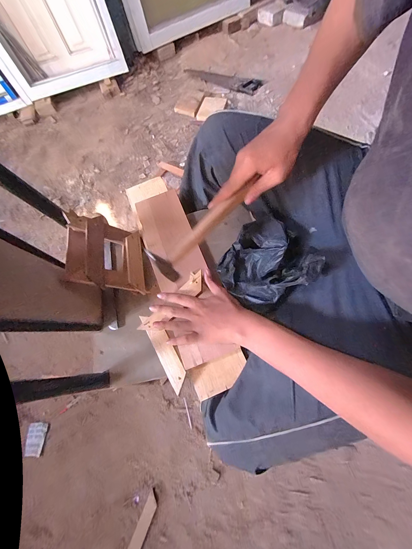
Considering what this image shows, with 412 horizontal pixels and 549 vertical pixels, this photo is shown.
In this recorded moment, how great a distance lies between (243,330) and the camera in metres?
0.36

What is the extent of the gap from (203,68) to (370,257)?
1.96 meters

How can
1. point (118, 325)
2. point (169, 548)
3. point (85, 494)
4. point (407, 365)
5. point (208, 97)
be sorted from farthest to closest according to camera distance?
point (208, 97)
point (85, 494)
point (169, 548)
point (118, 325)
point (407, 365)

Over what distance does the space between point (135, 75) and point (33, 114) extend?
79.1cm

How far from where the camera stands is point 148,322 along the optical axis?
0.44m

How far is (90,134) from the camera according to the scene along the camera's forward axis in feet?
4.75

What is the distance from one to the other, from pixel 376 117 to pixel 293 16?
1.11m

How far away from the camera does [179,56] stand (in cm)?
167.0

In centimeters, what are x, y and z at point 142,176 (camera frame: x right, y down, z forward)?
(-36.7, -57.0, 128.3)

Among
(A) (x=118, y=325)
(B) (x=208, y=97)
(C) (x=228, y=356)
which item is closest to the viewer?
(C) (x=228, y=356)

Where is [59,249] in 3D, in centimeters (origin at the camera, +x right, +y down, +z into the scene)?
(-76.3, -13.2, 115.4)

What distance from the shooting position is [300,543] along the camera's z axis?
0.61m

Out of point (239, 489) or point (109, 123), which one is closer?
point (239, 489)

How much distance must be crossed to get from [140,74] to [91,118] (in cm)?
55.1

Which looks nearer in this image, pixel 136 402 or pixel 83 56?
pixel 136 402

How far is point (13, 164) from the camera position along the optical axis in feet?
5.00

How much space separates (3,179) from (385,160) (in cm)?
55.0

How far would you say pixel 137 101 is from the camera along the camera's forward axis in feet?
5.14

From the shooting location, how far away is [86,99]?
5.448 ft

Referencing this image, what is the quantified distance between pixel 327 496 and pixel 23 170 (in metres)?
2.28

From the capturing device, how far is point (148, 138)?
140.0 centimetres

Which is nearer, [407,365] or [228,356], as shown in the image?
[407,365]

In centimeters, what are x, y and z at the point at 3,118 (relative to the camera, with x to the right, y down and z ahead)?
(-153.3, -118.6, 167.8)
